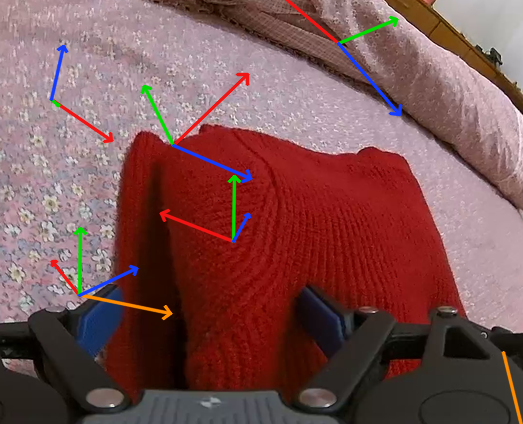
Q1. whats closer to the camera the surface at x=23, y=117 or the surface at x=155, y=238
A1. surface at x=155, y=238

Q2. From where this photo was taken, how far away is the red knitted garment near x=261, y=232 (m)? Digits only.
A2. 0.152

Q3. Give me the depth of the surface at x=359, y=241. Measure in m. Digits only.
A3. 0.170

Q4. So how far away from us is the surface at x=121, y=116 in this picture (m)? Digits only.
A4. 0.259

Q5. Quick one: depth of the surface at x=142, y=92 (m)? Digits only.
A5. 0.294

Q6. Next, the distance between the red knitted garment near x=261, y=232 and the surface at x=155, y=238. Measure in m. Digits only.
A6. 0.055

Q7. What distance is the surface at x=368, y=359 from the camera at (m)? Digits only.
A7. 0.076

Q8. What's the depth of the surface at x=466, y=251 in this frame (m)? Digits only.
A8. 0.464

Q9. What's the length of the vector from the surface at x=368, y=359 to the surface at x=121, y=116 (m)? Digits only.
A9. 0.251

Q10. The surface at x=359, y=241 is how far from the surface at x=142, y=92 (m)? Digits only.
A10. 0.229

